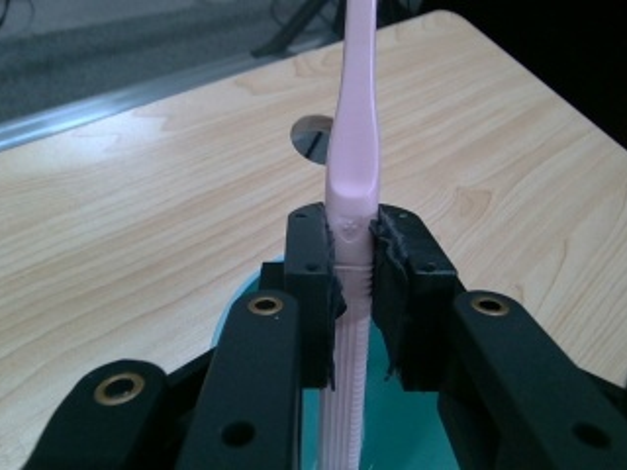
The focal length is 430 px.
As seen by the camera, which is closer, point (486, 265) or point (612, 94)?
point (486, 265)

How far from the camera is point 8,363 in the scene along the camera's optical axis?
7.53 inches

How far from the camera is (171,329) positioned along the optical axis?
8.50 inches

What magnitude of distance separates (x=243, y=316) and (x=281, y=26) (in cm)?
156.1

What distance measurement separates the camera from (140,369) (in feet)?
0.206

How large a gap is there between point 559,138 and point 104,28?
4.307ft

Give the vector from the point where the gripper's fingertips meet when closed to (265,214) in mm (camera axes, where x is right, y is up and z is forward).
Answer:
(-38, 15, 155)

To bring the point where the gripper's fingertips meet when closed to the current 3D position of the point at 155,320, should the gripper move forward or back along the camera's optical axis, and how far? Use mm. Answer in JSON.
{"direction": "forward", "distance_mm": 105}

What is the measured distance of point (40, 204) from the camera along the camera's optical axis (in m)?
0.236

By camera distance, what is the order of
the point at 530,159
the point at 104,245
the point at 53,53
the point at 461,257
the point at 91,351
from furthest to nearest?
the point at 53,53
the point at 530,159
the point at 461,257
the point at 104,245
the point at 91,351

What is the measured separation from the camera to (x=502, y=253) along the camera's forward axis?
294 mm

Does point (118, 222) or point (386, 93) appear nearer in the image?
point (118, 222)

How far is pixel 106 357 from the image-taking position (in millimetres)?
202

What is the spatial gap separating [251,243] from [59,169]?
0.123 meters

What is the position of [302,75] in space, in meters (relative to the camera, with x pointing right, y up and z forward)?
(-0.009, 0.130, 0.347)

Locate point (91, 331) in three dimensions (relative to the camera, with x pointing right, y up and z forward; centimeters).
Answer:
(-10.9, -4.8, 20.6)

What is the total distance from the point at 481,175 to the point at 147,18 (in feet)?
4.365

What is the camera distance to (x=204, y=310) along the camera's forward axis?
225 mm

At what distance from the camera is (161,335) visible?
0.213 metres

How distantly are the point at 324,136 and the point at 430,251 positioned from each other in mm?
253

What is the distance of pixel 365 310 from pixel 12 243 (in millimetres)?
209

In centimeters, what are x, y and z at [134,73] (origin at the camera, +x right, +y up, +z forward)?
(-50.1, 45.2, 117.6)

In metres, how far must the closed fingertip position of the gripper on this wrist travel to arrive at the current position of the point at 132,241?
0.166

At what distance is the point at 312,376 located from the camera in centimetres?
8.4

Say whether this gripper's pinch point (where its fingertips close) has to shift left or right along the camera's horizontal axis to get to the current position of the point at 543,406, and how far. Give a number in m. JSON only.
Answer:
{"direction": "right", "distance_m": 0.021}

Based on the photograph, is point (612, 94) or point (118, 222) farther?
point (612, 94)

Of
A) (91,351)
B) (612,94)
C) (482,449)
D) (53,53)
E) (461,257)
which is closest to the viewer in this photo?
(482,449)
